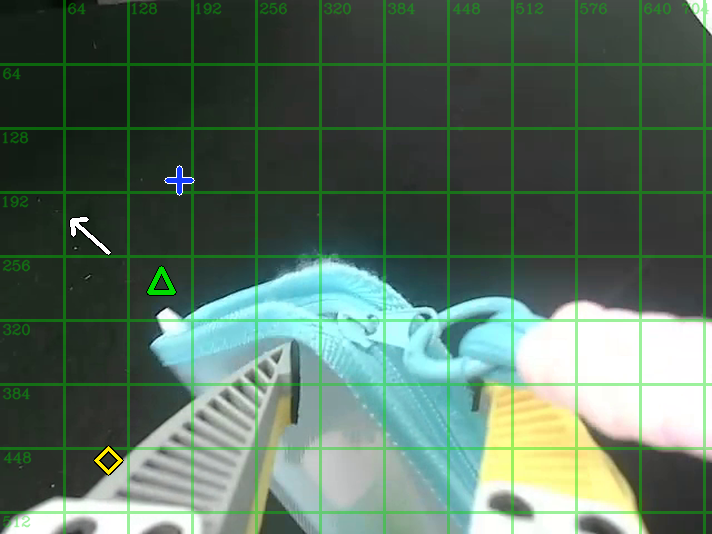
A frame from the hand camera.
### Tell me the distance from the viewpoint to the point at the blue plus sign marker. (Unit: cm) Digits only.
27.2

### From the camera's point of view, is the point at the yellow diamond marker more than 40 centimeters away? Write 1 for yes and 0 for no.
0

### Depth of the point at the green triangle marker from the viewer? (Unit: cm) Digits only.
26.7

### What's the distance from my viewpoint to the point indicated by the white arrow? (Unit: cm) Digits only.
27.1

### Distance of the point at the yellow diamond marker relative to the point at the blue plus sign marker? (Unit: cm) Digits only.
14.7

